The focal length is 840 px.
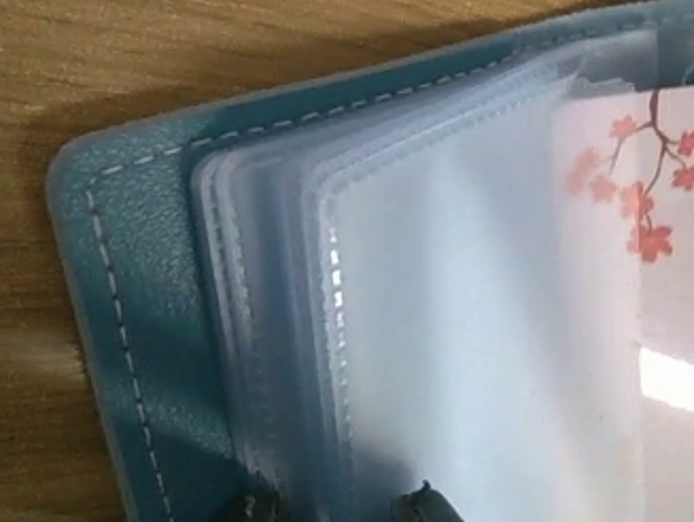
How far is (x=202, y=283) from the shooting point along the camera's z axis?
0.084 m

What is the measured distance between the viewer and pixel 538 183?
101mm

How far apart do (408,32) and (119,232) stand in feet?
0.134

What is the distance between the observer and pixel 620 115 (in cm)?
10.4

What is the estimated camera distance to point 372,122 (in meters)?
0.085

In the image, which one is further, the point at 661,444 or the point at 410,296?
the point at 661,444

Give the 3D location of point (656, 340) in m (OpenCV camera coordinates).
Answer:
(0.043, 0.011, 0.116)

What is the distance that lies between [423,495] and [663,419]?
0.158ft

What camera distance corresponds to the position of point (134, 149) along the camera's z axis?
0.078 meters

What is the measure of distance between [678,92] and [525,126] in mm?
22

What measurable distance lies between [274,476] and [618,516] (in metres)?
0.060

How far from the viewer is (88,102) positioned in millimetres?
76

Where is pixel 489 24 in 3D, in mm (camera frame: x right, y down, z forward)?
(18, -29, 103)

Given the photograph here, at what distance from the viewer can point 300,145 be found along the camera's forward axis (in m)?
0.081

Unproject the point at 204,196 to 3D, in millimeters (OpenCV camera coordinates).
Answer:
(-14, -6, 80)

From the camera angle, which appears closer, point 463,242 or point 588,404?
point 463,242

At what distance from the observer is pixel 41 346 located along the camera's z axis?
79 mm

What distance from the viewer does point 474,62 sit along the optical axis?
0.326 ft

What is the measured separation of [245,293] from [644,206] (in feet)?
0.184

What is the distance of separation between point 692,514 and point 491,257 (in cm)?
5.8

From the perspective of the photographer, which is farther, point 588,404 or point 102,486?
point 588,404
